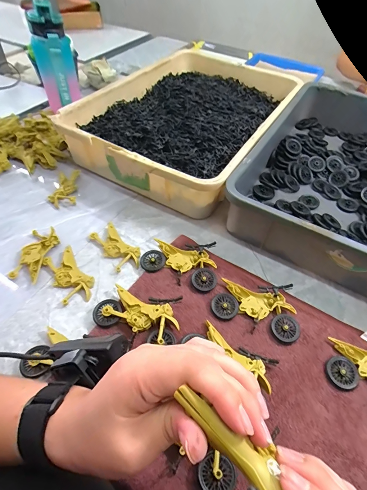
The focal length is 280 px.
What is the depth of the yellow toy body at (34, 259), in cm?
43.6
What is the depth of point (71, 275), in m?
0.411
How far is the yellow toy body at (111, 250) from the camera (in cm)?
45.4
